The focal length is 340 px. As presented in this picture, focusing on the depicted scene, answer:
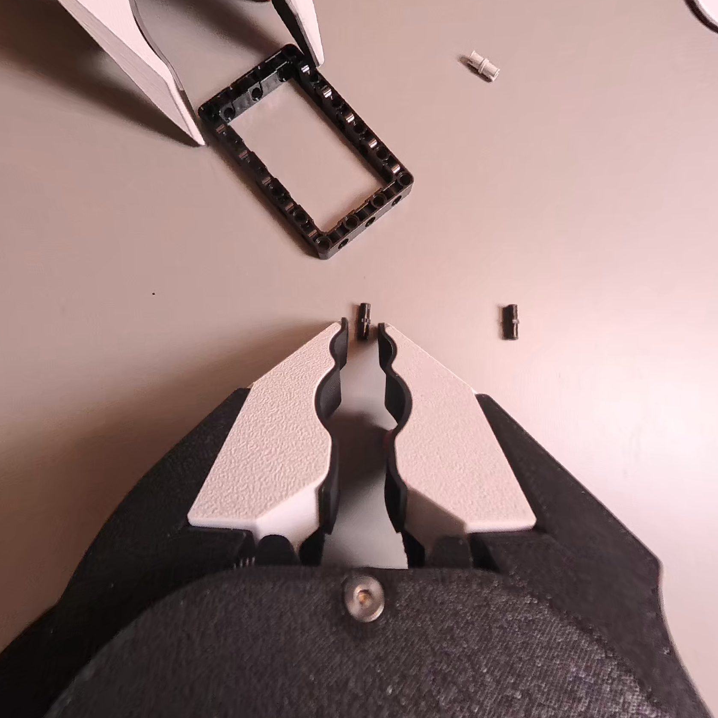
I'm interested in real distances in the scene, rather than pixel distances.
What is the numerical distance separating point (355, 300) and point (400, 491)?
102 millimetres

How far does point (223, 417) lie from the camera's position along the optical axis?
3.41 inches

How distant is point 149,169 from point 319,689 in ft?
0.64

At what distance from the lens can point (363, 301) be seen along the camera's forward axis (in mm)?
157

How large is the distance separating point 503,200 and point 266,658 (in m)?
0.18

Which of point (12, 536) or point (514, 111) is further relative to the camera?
point (514, 111)

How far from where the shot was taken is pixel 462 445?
7.8 centimetres

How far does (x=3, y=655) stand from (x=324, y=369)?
16.6 centimetres

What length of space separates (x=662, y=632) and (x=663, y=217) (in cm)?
19.1

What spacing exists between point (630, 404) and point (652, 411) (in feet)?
0.04

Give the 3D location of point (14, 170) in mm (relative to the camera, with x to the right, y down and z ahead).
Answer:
(-155, -85, 158)

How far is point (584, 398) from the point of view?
0.511ft

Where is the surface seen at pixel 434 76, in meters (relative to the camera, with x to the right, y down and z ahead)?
(0.037, -0.140, 0.168)

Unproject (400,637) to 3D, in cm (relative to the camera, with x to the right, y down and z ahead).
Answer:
(0.6, 3.7, 4.6)

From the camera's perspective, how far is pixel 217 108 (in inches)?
6.14

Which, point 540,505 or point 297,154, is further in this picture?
point 297,154

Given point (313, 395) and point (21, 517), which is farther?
point (21, 517)

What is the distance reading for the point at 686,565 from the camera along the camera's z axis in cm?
15.0

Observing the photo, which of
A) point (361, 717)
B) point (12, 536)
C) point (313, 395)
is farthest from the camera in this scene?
point (12, 536)

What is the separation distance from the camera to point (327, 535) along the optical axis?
0.14 meters

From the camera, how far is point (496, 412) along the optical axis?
0.287 feet

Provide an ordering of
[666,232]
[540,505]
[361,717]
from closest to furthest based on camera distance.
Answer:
1. [361,717]
2. [540,505]
3. [666,232]

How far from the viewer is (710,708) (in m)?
0.14
